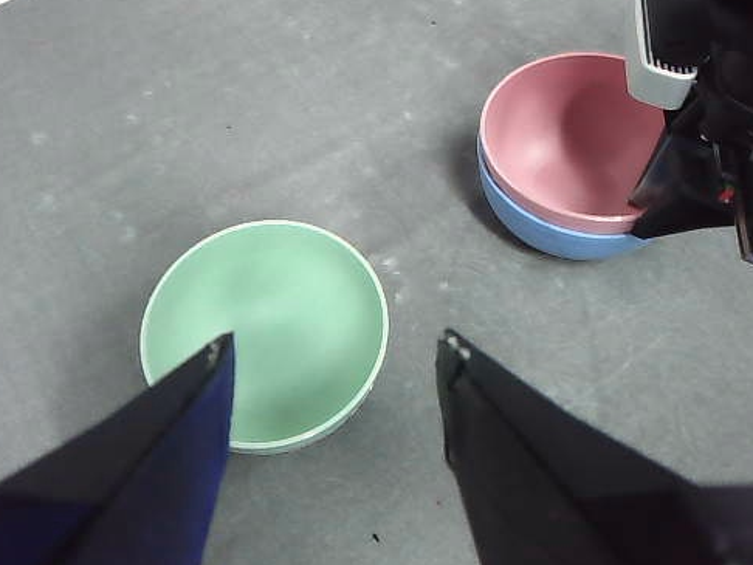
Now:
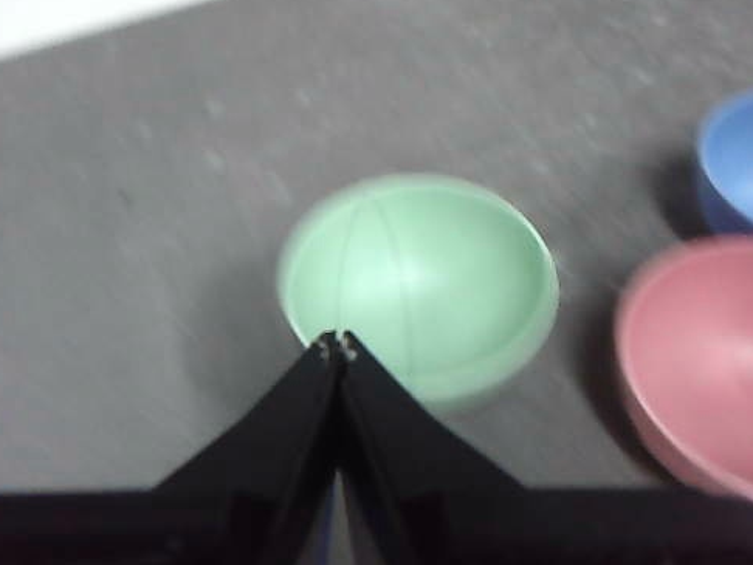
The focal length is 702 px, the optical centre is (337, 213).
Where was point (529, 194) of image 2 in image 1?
[361, 199]
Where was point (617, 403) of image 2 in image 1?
hidden
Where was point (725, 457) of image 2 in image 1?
hidden
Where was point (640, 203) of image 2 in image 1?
[456, 196]
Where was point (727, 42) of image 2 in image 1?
[519, 20]
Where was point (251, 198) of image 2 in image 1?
[95, 238]
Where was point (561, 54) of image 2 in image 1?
[376, 45]
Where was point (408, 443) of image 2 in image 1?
on the gripper
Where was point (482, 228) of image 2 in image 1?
[322, 257]
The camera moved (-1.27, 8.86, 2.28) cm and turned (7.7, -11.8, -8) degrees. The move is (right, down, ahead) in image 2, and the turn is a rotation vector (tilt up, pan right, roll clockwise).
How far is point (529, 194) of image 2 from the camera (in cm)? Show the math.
In image 1: (361, 199)
Lens distortion: small
With the camera's turn undone = (361, 199) rotated by (-7.7, 11.8, 8) degrees = (504, 309)
Parallax in y = 309 - 194 = 115 px
Pixels from centre = 309 - 213 = 96 px
Depth = (focal length * move down - pixels from centre * move ahead) / parallax = (702 * 8.86 - 96 * 2.28) / 115 = (6219.72 - 218.88) / 115 = 6000.84 / 115 = 52.2 cm
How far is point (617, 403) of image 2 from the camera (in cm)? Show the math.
In image 1: hidden, so can't triangulate
Estimated depth ≈ 41.0 cm
